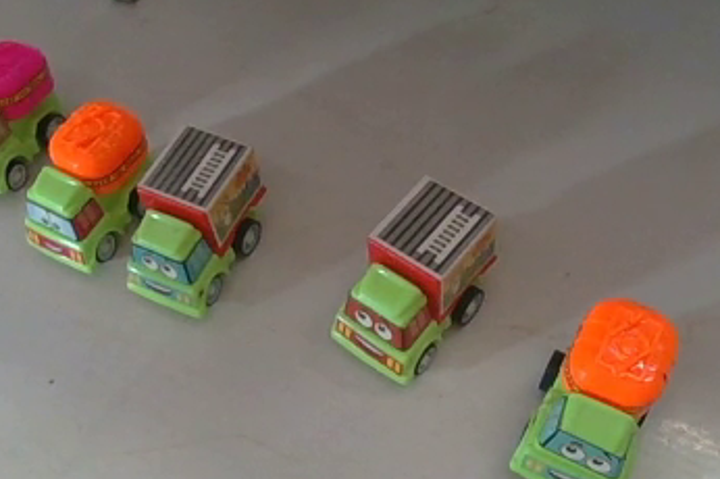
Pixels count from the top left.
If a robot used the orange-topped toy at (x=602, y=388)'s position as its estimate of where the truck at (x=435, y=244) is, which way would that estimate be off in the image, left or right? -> right
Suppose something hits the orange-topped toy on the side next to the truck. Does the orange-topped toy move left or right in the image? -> right
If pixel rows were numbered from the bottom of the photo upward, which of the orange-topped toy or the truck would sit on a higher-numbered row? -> the truck
